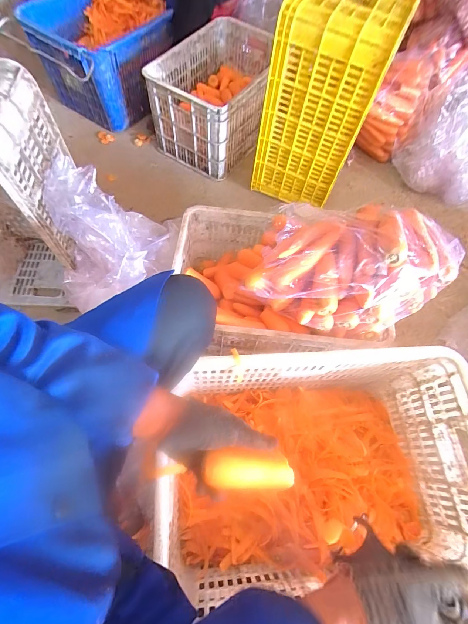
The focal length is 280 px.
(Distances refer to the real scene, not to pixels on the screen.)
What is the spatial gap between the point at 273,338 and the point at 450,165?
1109 mm

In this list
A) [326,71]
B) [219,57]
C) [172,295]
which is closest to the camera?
[172,295]

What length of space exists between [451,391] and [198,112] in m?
1.114

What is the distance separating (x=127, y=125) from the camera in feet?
4.449

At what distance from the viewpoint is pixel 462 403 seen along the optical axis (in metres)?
0.563

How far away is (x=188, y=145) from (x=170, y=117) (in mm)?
109

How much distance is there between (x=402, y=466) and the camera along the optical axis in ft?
2.224

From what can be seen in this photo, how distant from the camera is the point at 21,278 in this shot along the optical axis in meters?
0.940

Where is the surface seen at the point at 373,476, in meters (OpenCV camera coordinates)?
(0.338, 0.409, 0.655)

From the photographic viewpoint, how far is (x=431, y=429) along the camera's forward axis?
630mm

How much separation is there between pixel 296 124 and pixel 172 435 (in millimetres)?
1033

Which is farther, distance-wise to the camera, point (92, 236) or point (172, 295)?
point (92, 236)

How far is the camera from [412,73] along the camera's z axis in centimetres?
116.3

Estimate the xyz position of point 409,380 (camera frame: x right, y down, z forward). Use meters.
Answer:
(0.434, 0.182, 0.702)

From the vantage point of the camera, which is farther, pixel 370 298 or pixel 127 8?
pixel 127 8

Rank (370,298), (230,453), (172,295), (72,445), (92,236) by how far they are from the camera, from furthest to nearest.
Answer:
1. (92,236)
2. (370,298)
3. (172,295)
4. (230,453)
5. (72,445)

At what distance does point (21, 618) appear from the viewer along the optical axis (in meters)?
0.142

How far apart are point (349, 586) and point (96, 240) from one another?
826mm

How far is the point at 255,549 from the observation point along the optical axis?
545 mm

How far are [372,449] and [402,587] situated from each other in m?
0.559

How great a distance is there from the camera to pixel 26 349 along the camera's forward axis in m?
0.291

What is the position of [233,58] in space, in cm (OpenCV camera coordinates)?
(-0.9, -99.2, 128.5)

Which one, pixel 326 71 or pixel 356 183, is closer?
pixel 326 71
